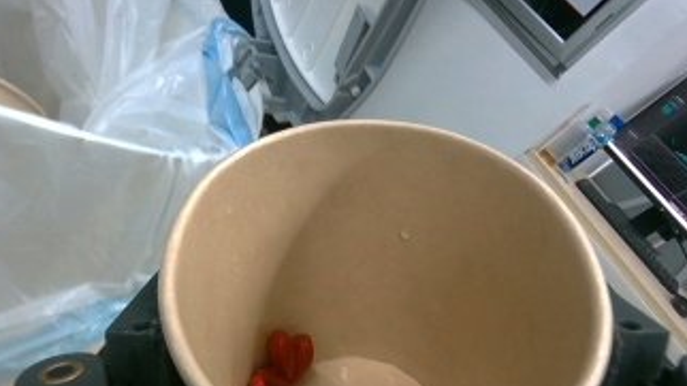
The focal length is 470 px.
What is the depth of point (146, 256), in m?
0.202
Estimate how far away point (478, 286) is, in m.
0.105
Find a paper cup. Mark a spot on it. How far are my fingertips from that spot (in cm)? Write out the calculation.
Where the fingertips would meet: pixel (360, 274), depth ≈ 11.2 cm
Paper cup: pixel (385, 312), depth ≈ 14.3 cm
Forward = object depth − fingertip depth = 14.3 − 11.2 = 3.1 cm
Right of the fingertips ≈ 1.0 cm
Down from the fingertips ≈ 1.4 cm
Straight-line distance = √(forward² + right² + down²) = √(3.1² + 1.0² + 1.4²) = 3.5 cm
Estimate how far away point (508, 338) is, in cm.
9.4
